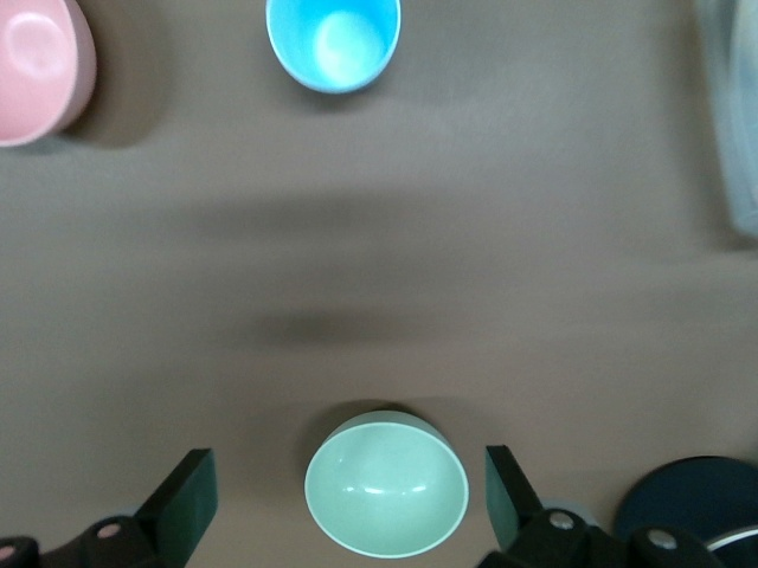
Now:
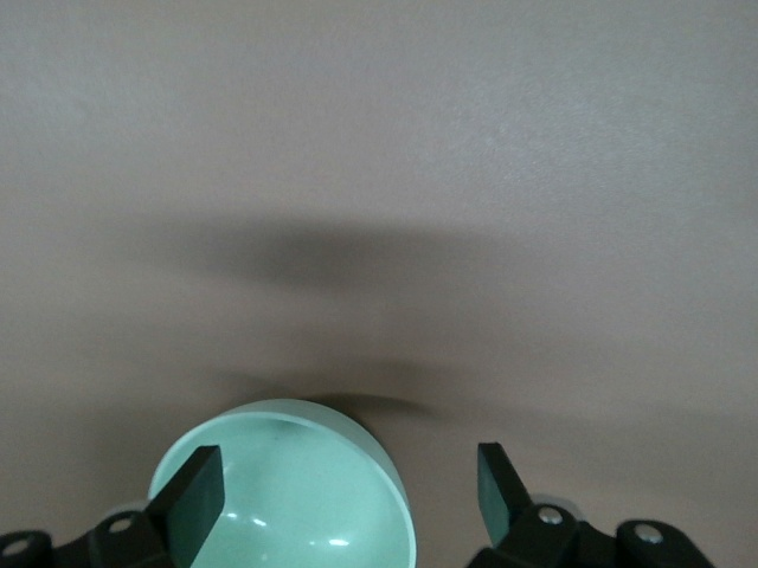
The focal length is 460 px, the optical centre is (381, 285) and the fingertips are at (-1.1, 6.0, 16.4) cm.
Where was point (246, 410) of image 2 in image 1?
[346, 425]
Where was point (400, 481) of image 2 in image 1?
[451, 443]
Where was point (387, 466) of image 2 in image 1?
[442, 436]
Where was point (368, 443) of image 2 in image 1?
[427, 425]
